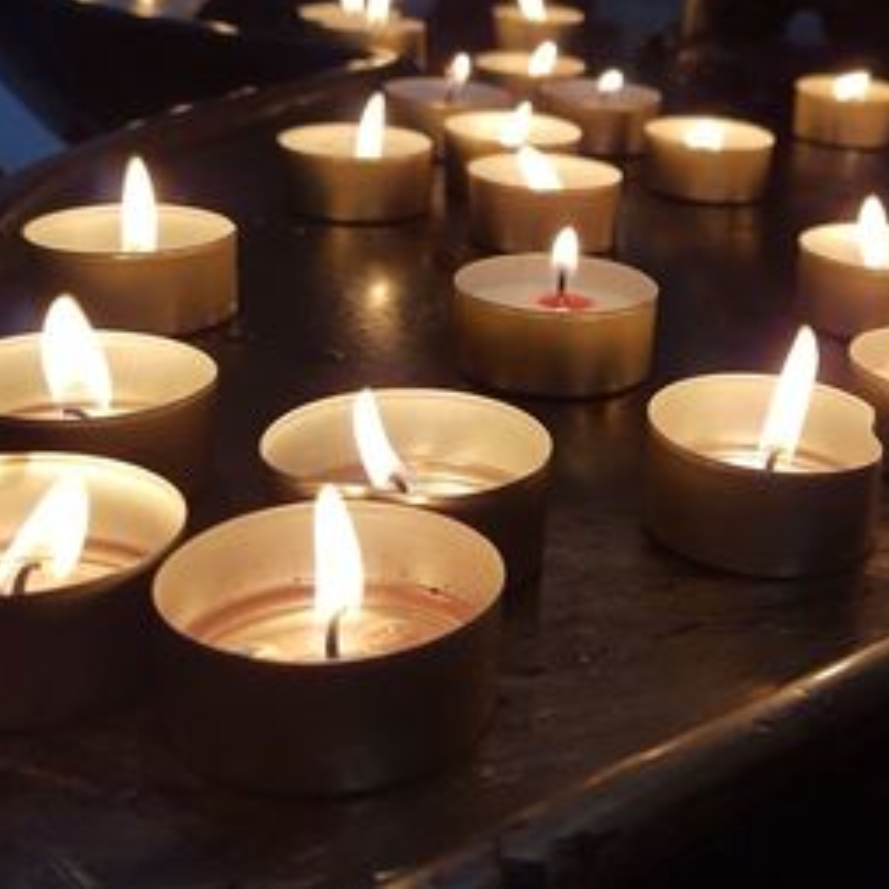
| the candle flame located at (334, 558) z distance from camera | 304 millimeters. |
| distance from camera to the tea light candle located at (327, 645) | 293 millimeters. |
| distance from the candle flame located at (334, 558) to the tea light candle located at (327, 645) | 14 millimeters. |
| 3D distance between the spot at (687, 575) and the spot at (243, 607) | 61 millimeters. |
